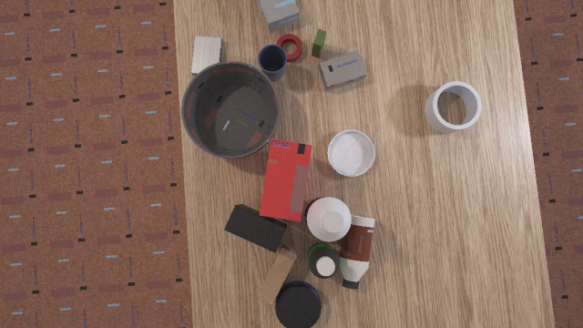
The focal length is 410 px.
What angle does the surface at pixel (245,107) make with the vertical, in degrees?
90
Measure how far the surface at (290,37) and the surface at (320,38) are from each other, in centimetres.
7.7
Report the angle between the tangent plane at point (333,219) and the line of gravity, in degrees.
90
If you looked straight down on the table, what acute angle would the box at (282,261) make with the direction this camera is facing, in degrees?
28
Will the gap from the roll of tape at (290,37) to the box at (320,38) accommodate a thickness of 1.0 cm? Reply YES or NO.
YES.
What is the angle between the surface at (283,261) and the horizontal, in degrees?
0
